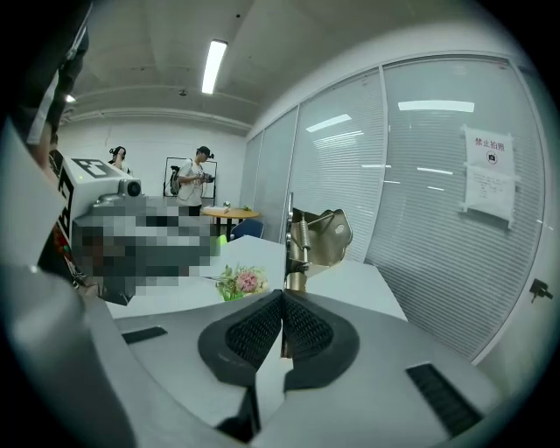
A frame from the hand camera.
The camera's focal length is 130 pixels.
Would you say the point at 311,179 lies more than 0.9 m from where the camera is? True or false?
True
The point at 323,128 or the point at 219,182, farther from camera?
point at 219,182
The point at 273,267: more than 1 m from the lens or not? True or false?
False
